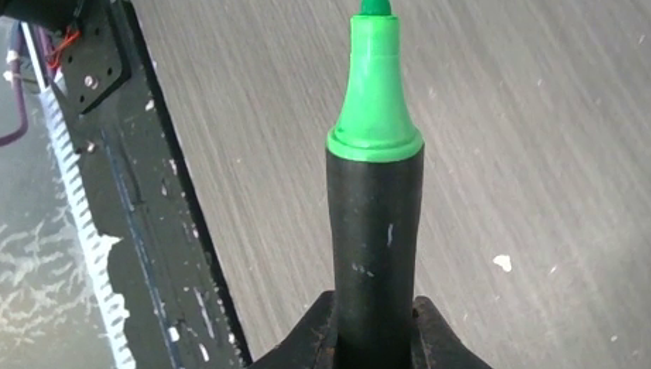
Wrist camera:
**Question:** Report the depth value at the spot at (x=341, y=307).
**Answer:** Approx. 0.110 metres

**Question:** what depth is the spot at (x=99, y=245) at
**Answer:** Approx. 0.521 metres

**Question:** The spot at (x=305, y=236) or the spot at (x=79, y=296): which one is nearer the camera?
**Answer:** The spot at (x=305, y=236)

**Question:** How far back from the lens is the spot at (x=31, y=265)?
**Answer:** Approx. 0.576 metres

